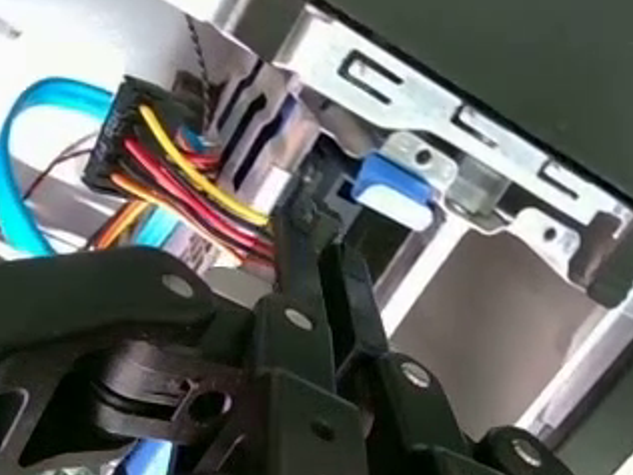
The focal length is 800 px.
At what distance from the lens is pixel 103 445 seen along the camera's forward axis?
0.107 metres

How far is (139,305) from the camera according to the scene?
102 mm

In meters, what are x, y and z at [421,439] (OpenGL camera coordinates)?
(0.015, -0.028, -0.111)

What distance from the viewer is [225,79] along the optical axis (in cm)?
29.3

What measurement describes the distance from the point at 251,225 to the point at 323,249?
2.3cm

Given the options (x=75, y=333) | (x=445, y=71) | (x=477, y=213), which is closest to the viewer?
(x=75, y=333)

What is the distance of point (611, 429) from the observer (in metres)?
0.187

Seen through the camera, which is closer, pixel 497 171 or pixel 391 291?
pixel 497 171

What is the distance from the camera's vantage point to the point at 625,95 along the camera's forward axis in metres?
0.157

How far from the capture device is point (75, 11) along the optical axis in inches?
11.62

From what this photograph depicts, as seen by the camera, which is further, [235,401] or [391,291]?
[391,291]

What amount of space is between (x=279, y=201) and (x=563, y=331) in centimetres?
9.1

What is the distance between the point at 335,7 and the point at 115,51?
0.184 meters

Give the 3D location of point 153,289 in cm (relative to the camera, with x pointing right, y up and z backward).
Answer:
(-2.3, -0.7, -10.8)

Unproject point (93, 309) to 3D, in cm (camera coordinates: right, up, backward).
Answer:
(-2.8, -0.9, -9.7)

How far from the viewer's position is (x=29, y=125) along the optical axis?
308 mm

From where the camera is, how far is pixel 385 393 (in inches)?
4.72

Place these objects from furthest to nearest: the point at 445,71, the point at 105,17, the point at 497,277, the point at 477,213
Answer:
the point at 105,17
the point at 497,277
the point at 477,213
the point at 445,71

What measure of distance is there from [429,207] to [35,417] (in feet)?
0.330

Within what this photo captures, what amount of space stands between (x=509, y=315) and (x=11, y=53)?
0.665ft

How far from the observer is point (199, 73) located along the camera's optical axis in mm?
311

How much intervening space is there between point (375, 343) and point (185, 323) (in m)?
0.040

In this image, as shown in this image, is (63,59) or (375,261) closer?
(375,261)
